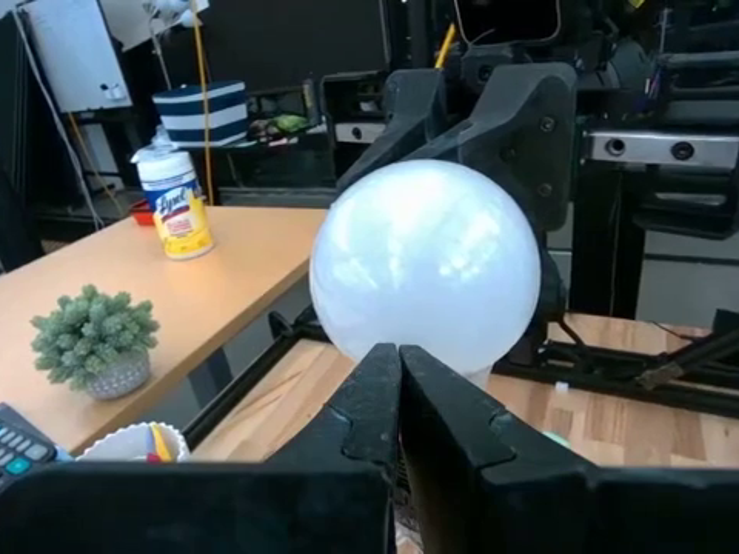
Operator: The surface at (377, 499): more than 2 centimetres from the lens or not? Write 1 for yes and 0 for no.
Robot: 1
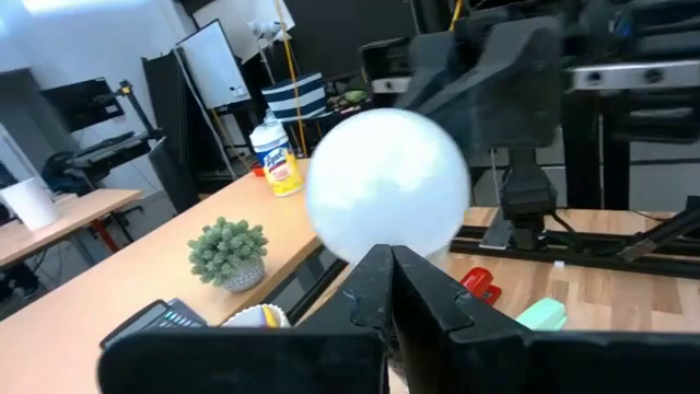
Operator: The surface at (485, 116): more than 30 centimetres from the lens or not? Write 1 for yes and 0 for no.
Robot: 0
